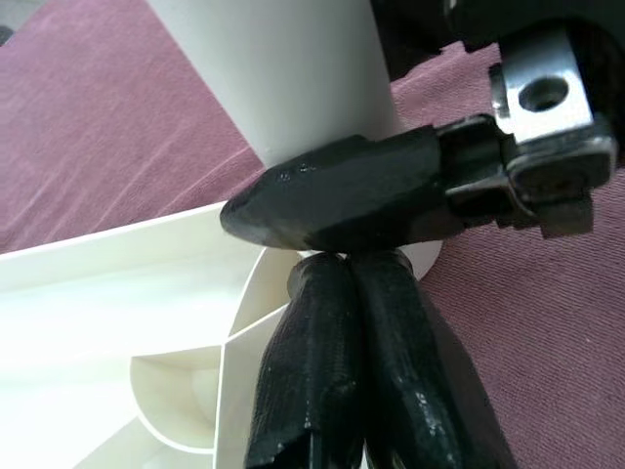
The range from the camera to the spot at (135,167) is 0.251 m.
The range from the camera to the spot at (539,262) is 0.142 m.
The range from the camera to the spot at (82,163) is 0.276 m.
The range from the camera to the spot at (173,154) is 0.241 m.
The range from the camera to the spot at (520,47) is 0.065 m.
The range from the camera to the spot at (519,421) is 0.124 m.
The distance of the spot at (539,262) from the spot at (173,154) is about 0.202 m.
